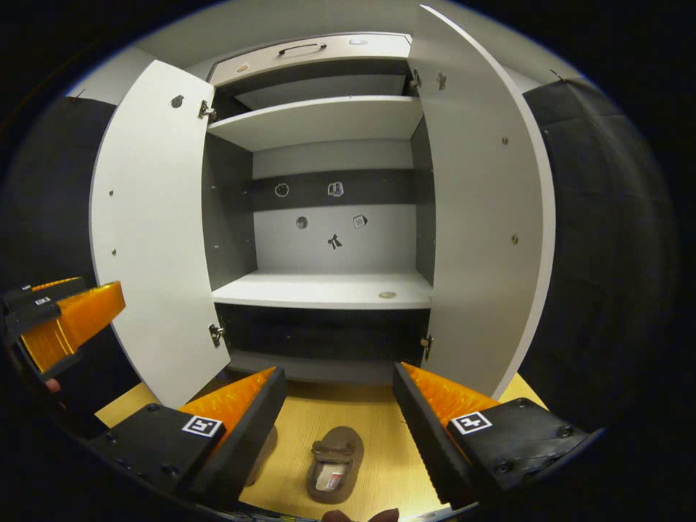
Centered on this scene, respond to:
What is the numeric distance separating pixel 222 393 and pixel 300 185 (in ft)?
2.222

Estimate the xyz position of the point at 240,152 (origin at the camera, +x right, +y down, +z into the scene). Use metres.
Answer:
(-0.309, -0.364, 0.558)

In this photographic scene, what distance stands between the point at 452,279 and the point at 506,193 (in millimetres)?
180

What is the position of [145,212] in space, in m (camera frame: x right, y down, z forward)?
(-0.320, -0.091, 0.256)

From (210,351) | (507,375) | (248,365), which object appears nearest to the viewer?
(507,375)

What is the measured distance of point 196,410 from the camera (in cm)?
7.2

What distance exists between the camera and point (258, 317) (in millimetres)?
724

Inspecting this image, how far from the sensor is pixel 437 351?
0.355m

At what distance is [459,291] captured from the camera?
0.966 feet

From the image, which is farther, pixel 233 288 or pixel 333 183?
pixel 333 183

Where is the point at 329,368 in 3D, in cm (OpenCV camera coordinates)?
(-4.0, 28.0, 48.0)

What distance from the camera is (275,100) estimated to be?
0.515 m

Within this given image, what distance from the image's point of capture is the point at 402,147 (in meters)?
0.618

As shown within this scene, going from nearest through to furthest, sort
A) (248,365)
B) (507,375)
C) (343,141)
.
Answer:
(507,375) → (248,365) → (343,141)

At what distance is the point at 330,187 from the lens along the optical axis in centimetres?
66.5

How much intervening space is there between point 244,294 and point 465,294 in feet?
1.399

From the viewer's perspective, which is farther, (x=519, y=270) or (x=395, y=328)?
(x=395, y=328)

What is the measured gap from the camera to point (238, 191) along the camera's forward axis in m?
0.578

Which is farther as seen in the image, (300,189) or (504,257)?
(300,189)

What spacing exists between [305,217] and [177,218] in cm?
40.1

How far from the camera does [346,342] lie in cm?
60.4

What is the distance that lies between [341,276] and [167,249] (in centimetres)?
43.2

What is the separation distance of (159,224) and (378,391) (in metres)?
0.666
